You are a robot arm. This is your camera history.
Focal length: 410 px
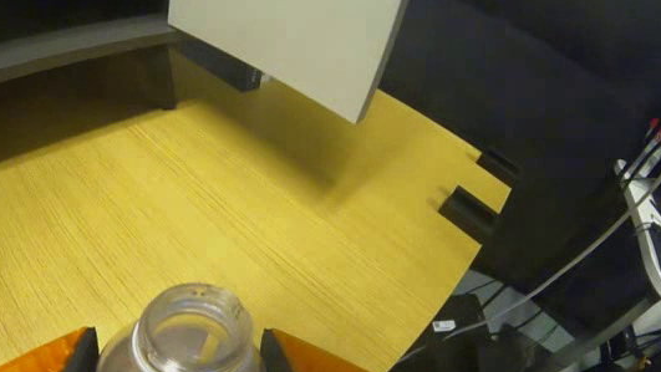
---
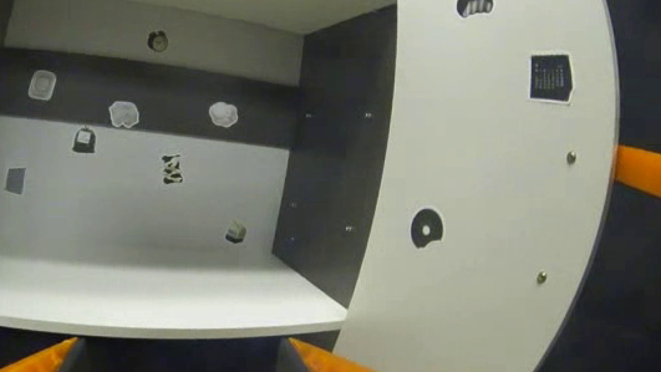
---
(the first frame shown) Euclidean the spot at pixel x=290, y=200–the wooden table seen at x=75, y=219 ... 197 mm
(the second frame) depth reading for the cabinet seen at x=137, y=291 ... 396 mm
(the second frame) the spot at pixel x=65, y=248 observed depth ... 480 mm
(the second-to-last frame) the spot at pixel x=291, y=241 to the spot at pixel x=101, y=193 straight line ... 177 mm
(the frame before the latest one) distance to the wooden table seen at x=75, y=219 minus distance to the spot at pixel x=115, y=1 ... -104 mm
